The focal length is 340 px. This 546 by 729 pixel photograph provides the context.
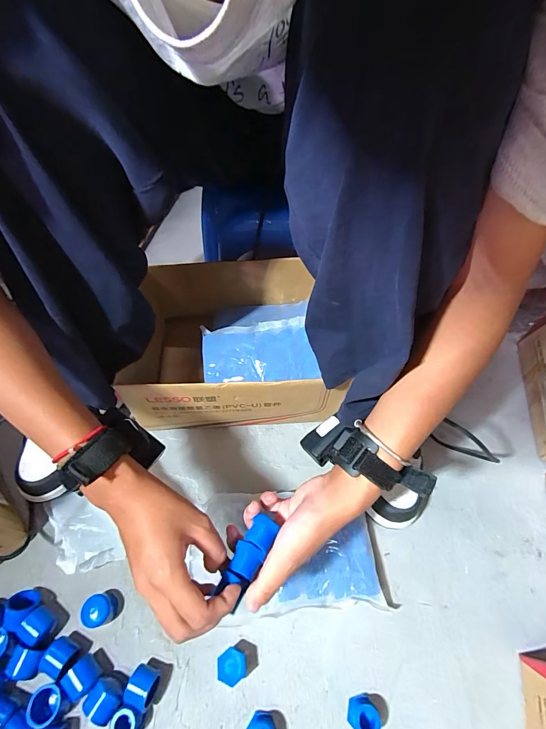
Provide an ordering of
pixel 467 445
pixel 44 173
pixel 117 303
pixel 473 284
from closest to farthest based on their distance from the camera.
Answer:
pixel 44 173 → pixel 473 284 → pixel 117 303 → pixel 467 445

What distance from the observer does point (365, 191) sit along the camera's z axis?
0.631ft

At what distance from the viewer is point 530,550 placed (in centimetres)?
42.8

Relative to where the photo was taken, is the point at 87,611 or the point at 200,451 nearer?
the point at 87,611

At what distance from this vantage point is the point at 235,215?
1.668ft

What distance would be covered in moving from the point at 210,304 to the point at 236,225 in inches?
5.71

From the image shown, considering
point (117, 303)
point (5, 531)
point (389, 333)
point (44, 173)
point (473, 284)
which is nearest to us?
point (44, 173)

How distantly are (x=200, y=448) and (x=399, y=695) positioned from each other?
1.168 ft

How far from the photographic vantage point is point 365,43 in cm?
16.0

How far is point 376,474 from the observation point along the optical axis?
11.22 inches

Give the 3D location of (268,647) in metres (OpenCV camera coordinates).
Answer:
(-0.005, 0.313, 0.364)

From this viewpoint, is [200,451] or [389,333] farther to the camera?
[200,451]

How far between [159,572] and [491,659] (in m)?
0.381

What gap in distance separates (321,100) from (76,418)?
0.280m

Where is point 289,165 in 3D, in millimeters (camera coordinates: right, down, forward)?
(12, -139, 243)

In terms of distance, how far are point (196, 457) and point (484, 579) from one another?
39.6 cm

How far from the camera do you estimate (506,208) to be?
218 millimetres

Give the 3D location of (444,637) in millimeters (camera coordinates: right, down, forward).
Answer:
(193, 307, 373)

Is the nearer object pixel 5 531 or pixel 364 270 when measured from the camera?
pixel 364 270

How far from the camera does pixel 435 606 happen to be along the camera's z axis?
391 millimetres

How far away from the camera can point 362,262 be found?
0.248m

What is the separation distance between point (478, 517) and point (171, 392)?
0.431m

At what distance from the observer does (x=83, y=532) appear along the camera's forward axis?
399 mm
